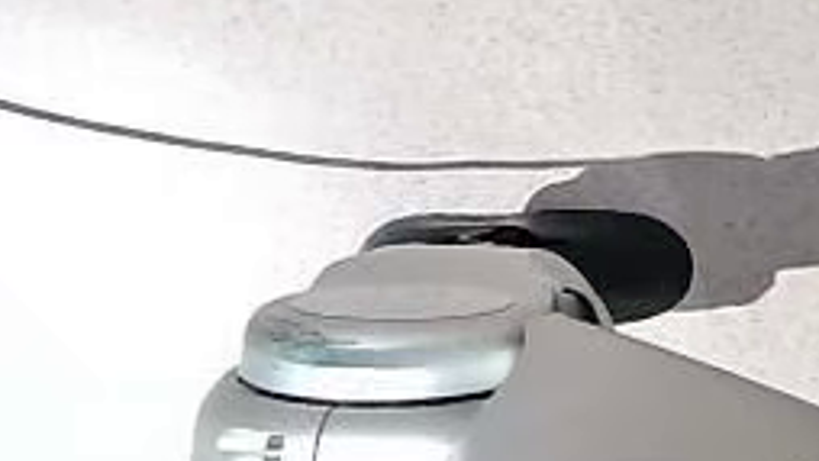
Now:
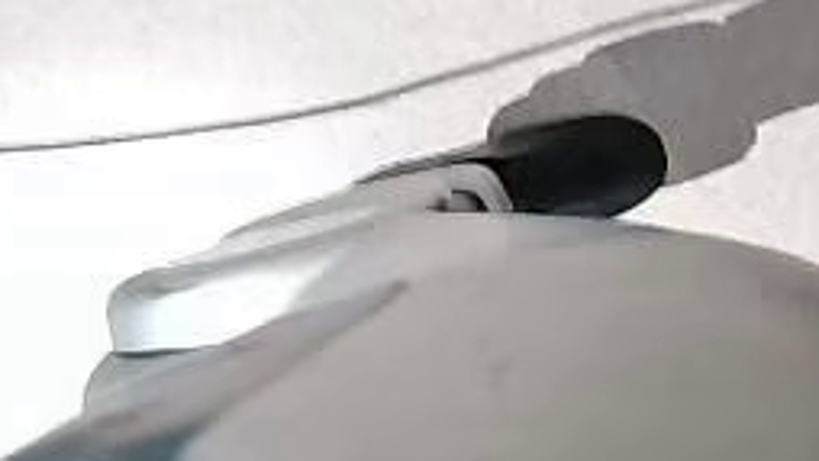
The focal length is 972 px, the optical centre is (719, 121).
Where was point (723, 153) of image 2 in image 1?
[745, 285]
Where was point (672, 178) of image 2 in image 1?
[693, 298]
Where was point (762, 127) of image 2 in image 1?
[784, 271]
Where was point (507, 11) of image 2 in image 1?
[578, 94]
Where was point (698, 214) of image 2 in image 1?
[704, 340]
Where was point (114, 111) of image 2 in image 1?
[180, 92]
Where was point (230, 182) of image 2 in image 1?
[269, 189]
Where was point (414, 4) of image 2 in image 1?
[494, 65]
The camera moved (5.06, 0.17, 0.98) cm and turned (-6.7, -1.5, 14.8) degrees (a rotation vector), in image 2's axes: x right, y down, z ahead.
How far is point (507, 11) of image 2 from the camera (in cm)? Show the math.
Same point in image 1: (578, 94)
Lens distortion: small
Without the rotation = (578, 94) rotated by (6.7, 1.5, -14.8) degrees = (586, 15)
Shift in x = 586 − 507 = 79 px
Pixels from centre = 586 − 719 = -133 px
Depth = (focal length × move right − pixels from centre × move ahead) ÷ shift = (972 × 5.06 − (-133) × 0.98) ÷ 79 = (4918.32 − (-130.34)) ÷ 79 = 5048.66 ÷ 79 = 63.9 cm
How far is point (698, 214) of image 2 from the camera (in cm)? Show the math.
Same point in image 1: (704, 340)
Lens distortion: small
Without the rotation = (704, 340) rotated by (6.7, 1.5, -14.8) degrees = (770, 218)
Shift in x = 770 − 698 = 72 px
Pixels from centre = 770 − 719 = 51 px
Depth = (focal length × move right − pixels from centre × move ahead) ÷ shift = (972 × 5.06 − 51 × 0.98) ÷ 72 = (4918.32 − 49.98) ÷ 72 = 4868.34 ÷ 72 = 67.6 cm
